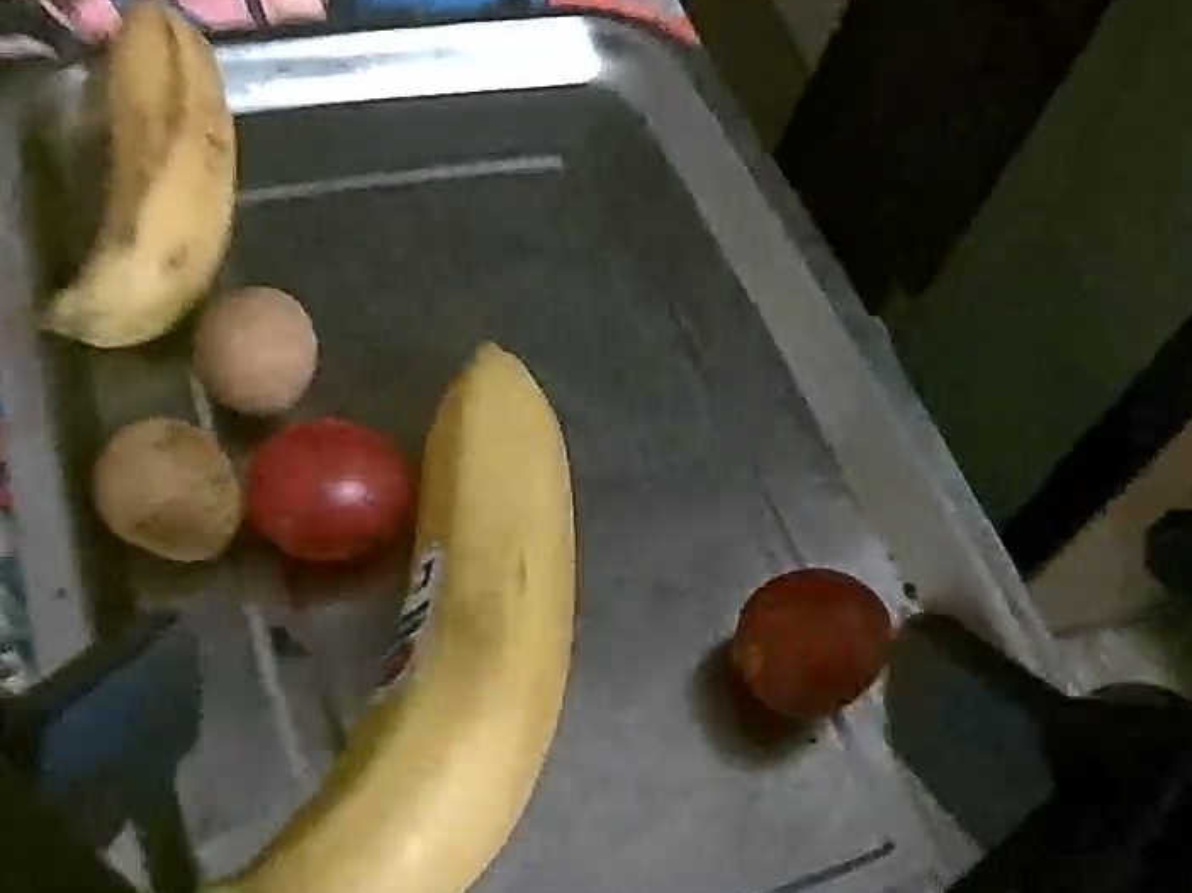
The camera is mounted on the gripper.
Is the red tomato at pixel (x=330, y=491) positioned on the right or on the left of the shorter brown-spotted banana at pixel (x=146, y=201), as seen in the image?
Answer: Right
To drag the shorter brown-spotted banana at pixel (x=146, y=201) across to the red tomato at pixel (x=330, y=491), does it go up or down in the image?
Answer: Down
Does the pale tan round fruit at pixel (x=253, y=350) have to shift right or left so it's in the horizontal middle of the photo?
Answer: Right
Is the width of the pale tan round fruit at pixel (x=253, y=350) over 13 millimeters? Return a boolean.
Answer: True
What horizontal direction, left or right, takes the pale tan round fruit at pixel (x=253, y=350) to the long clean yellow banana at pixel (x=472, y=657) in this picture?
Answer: Right
